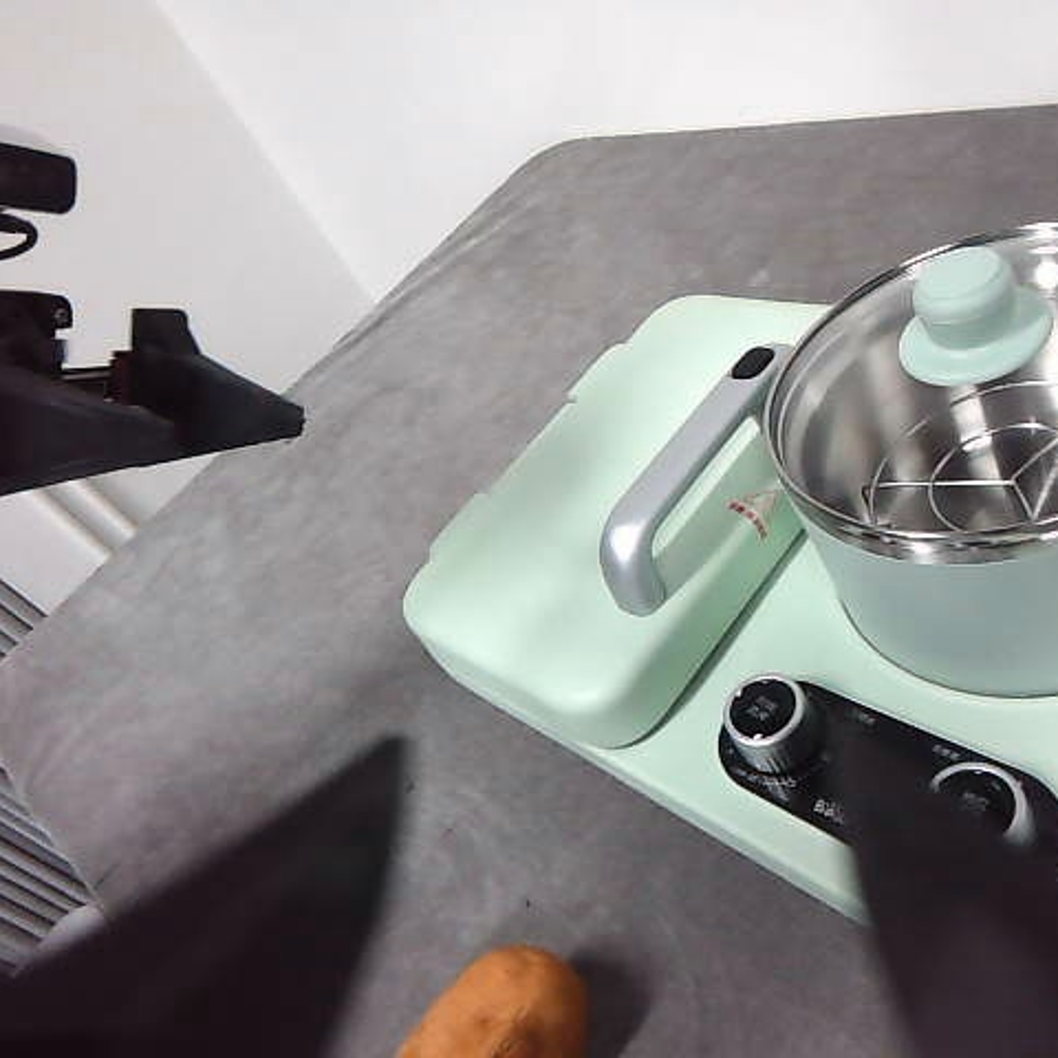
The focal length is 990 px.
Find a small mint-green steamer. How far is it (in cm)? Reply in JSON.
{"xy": [1026, 463], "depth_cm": 33.2}
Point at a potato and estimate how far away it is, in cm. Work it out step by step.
Location: (516, 1003)
Endpoints: (435, 1001), (587, 1001)
Apparent size = 587 − 435 = 152 px
Real size ≈ 5.9 cm
Depth = focal length × real size ÷ apparent size = 990 × 5.9 ÷ 152 = 38.4 cm
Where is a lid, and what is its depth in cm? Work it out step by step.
Location: (1001, 397)
Endpoints: (966, 241), (1052, 538)
Apparent size = √((1052 − 966)² + (538 − 241)²) = 309 px
Real size ≈ 10.3 cm
Depth = focal length × real size ÷ apparent size = 990 × 10.3 ÷ 309 = 33.0 cm
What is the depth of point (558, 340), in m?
0.79
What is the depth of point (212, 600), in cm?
75.3
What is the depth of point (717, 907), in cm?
41.5
